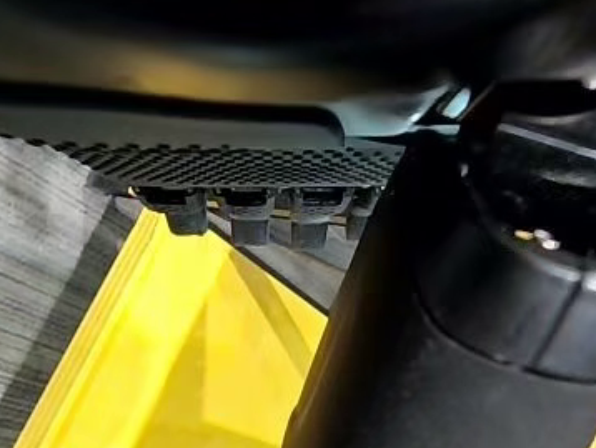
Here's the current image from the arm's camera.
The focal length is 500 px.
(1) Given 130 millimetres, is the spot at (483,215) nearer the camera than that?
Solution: yes
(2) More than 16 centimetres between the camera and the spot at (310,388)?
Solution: no
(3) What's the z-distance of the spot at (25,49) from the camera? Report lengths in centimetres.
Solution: The camera is 5.0 centimetres from the spot at (25,49).
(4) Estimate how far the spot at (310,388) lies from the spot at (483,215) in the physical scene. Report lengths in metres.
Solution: Best guess: 0.043 metres.
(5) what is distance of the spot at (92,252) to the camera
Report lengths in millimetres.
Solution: 618 millimetres, roughly.
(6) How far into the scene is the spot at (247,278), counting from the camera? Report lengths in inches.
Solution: 21.4 inches or so.
